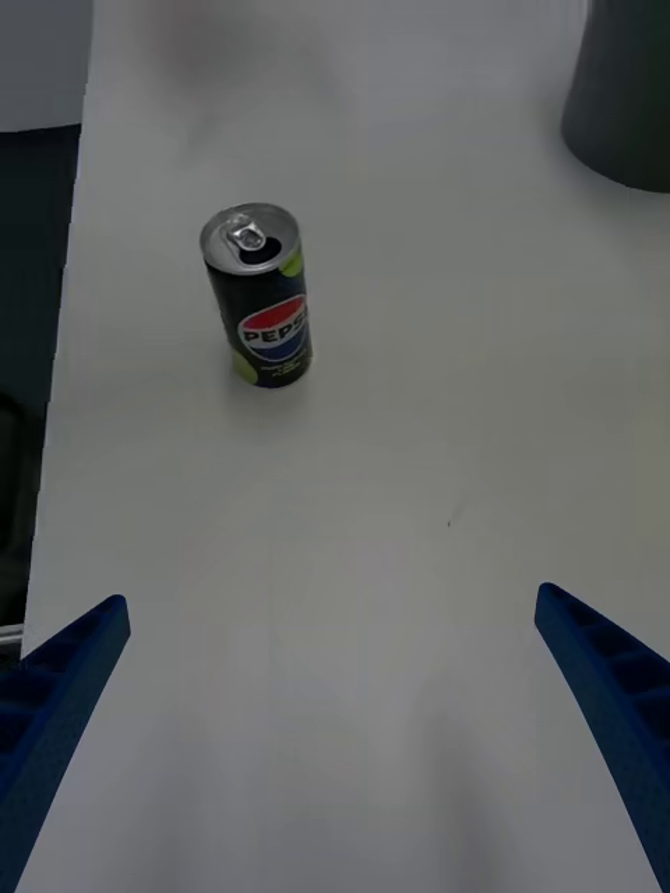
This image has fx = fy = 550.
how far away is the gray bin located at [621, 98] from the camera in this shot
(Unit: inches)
16.0
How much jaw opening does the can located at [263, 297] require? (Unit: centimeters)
4.7
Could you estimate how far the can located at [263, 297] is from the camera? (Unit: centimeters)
28.2
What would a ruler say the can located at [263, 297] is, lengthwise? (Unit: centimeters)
10.9
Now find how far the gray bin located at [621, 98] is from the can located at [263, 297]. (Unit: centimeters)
33.9
